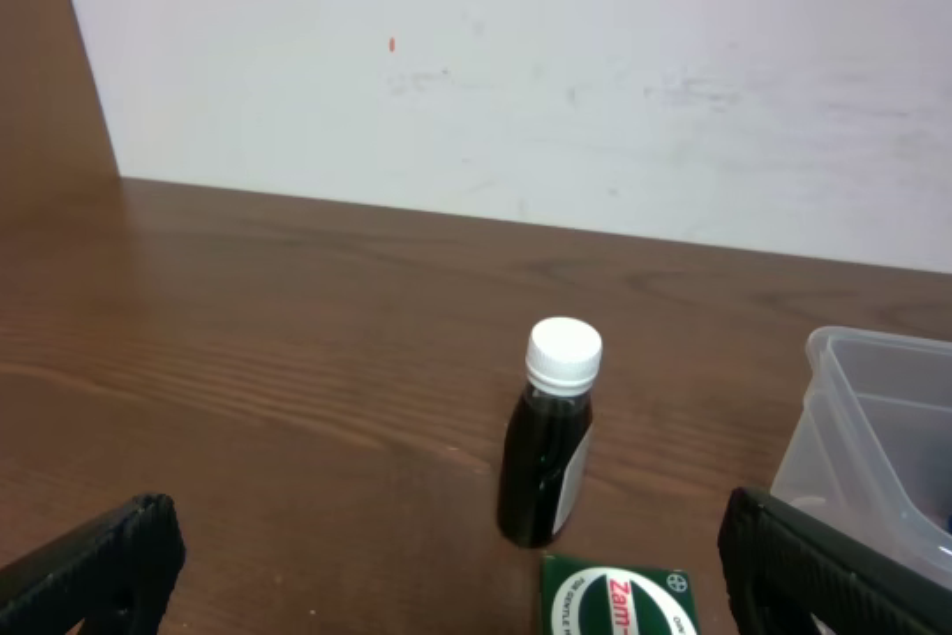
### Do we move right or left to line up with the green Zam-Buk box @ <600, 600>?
right

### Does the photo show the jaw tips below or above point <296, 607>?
Above

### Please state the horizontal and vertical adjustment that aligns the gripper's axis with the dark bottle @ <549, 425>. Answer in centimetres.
4.7 right, then 7.6 down

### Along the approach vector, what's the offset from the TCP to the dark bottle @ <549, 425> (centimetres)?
12.8

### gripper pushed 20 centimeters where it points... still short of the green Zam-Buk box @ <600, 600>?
No

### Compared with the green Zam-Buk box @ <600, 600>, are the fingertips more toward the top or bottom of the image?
Top

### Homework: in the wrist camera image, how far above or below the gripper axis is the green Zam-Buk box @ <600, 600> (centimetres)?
12.9 down

